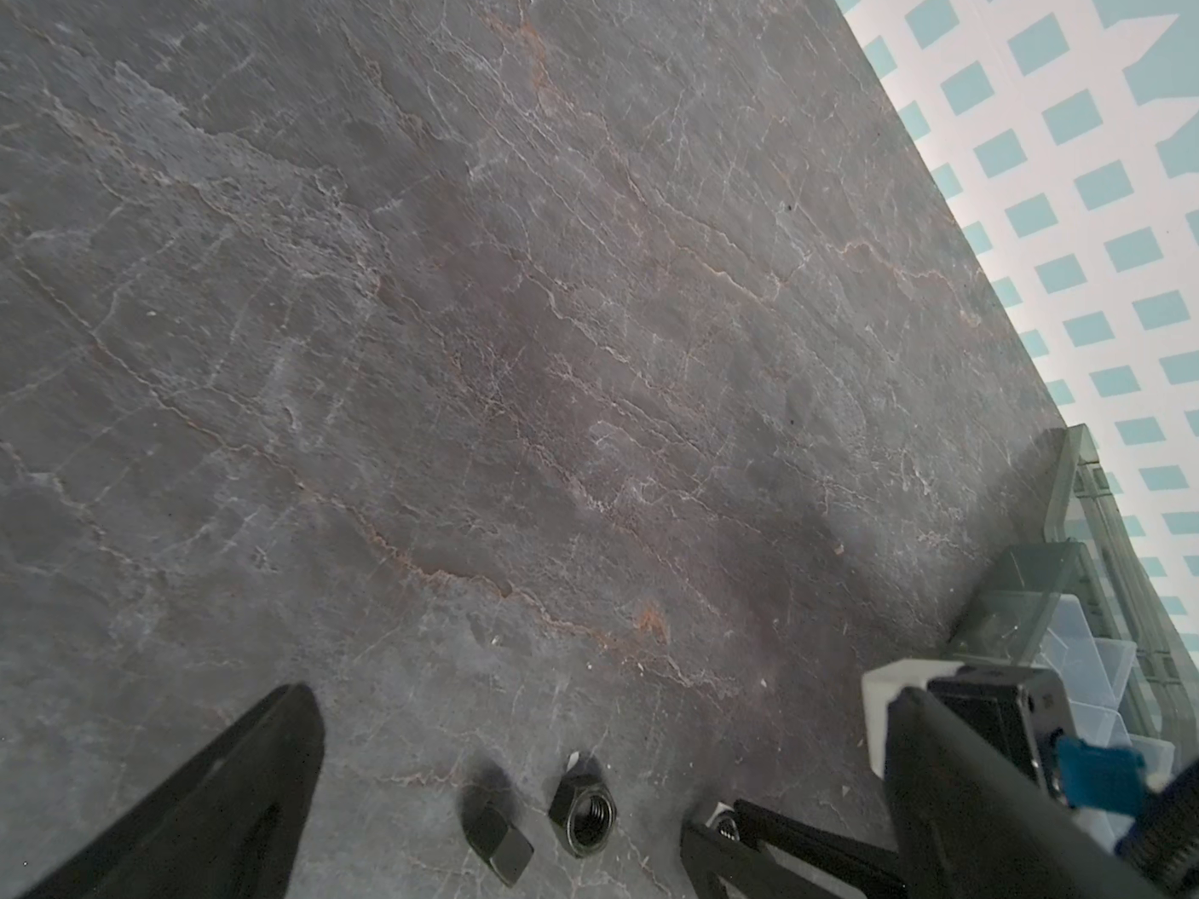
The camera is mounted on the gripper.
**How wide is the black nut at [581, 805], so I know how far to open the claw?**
about 0.022 m

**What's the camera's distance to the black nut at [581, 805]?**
about 0.208 m

